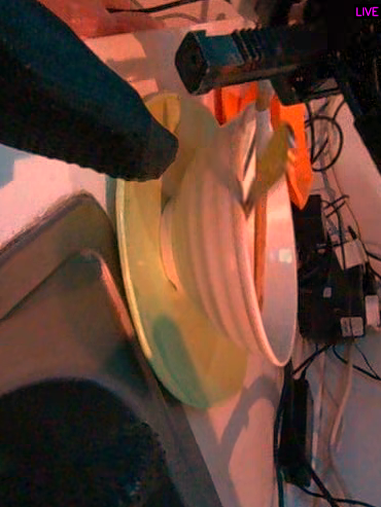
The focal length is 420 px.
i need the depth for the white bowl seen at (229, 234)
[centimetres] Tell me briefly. I'd say 19.3 cm.
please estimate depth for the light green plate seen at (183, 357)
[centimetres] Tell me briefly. 26.0 cm from the camera.
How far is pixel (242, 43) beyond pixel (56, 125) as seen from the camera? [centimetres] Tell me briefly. 8.0 cm farther.
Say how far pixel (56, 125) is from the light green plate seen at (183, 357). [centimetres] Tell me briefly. approx 21.0 cm
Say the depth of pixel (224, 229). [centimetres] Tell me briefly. I'd estimate 19.5 cm.
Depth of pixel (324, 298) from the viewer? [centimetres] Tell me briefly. It's about 67.4 cm away.
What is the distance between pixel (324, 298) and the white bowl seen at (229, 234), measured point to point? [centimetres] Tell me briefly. Approximately 52.7 cm.
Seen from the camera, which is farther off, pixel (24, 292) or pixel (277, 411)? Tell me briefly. Pixel (277, 411), I'd say.
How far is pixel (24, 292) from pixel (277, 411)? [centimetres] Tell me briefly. Somewhere around 42.8 cm.
